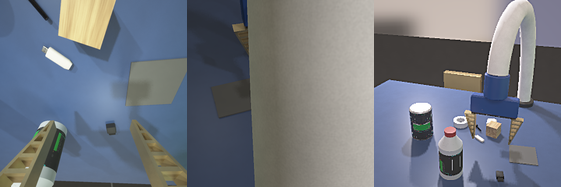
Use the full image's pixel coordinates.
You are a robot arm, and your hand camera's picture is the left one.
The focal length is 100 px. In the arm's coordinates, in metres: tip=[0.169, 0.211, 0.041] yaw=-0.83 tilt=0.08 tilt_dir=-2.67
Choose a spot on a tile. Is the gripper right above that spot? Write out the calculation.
Tile: at (155, 81)
Going straight down, the gripper lands at: (93, 98)
Error right in the image ≈ 0.097 m
Error up in the image ≈ 0.036 m
Image right, in the arm's axes = (cos(yaw), sin(yaw)) = (cos(-0.83), sin(-0.83)) = (0.675, -0.738)
Image up, in the arm's axes = (-sin(yaw), cos(yaw)) = (0.738, 0.675)
Move = error right × image right + error up × image up = 0.097 × (0.675, -0.738) + 0.036 × (0.738, 0.675) = (0.092, -0.047) m
Target = tip + move = (0.169, 0.211) + (0.092, -0.047) = (0.261, 0.164) m
Length of the move = √(0.092² + (-0.047)²) = 0.103 m
Lined up (within 0.02 m)? 0.103 ≥ 0.02, so no
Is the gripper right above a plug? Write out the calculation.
Plug: at (111, 129)
Going straight down, the gripper lands at: (93, 98)
Error right in the image ≈ 0.038 m
Error up in the image ≈ -0.074 m
Image right, in the arm's axes = (cos(yaw), sin(yaw)) = (cos(-0.83), sin(-0.83)) = (0.675, -0.738)
Image up, in the arm's axes = (-sin(yaw), cos(yaw)) = (0.738, 0.675)
Move = error right × image right + error up × image up = 0.038 × (0.675, -0.738) + (-0.074) × (0.738, 0.675) = (-0.029, -0.078) m
Target = tip + move = (0.169, 0.211) + (-0.029, -0.078) = (0.140, 0.133) m
Length of the move = √((-0.029)² + (-0.078)²) = 0.083 m
Lined up (within 0.02 m)? 0.083 ≥ 0.02, so no
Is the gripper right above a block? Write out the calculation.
Block: at (85, 20)
Going straight down, the gripper lands at: (93, 98)
Error right in the image ≈ -0.006 m
Error up in the image ≈ 0.113 m
Image right, in the arm's axes = (cos(yaw), sin(yaw)) = (cos(-0.83), sin(-0.83)) = (0.675, -0.738)
Image up, in the arm's axes = (-sin(yaw), cos(yaw)) = (0.738, 0.675)
Move = error right × image right + error up × image up = -0.006 × (0.675, -0.738) + 0.113 × (0.738, 0.675) = (0.079, 0.081) m
Target = tip + move = (0.169, 0.211) + (0.079, 0.081) = (0.248, 0.292) m
Length of the move = √(0.079² + 0.081²) = 0.113 m
Lined up (within 0.02 m)? 0.113 ≥ 0.02, so no
